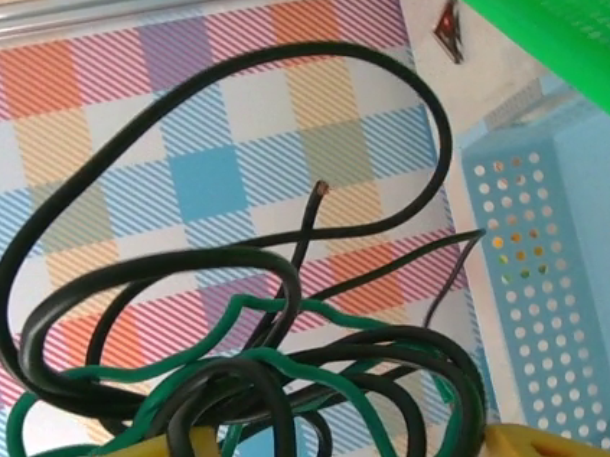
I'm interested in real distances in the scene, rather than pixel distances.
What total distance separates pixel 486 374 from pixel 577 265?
14.20 inches

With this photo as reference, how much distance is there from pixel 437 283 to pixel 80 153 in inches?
19.71

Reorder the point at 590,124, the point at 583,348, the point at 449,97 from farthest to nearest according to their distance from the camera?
1. the point at 449,97
2. the point at 583,348
3. the point at 590,124

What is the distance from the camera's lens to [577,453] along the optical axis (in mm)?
75

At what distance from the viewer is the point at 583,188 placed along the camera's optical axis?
0.425 meters

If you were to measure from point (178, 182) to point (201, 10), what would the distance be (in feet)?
0.753

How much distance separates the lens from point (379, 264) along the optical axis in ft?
2.516

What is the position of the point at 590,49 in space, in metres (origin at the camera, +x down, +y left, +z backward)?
(-0.082, -0.131, -0.253)

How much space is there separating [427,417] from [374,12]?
564 mm

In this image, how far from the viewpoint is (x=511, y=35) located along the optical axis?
304mm

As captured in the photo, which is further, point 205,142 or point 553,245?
point 205,142

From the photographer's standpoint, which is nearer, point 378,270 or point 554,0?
point 554,0

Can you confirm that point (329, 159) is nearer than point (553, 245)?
No

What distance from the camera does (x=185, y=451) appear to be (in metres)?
0.080

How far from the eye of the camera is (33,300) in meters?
0.725

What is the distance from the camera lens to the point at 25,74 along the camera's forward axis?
2.419 feet

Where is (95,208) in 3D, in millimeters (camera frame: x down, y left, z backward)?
(-25, 265, -737)

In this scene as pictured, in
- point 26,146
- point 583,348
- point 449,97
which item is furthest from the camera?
point 26,146

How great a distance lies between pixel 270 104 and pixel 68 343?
1.320 feet

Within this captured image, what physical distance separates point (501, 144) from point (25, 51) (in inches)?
24.00

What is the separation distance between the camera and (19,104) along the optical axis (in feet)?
2.411

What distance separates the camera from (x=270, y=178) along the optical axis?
2.492 ft

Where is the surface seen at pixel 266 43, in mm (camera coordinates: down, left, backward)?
(-247, 51, -769)
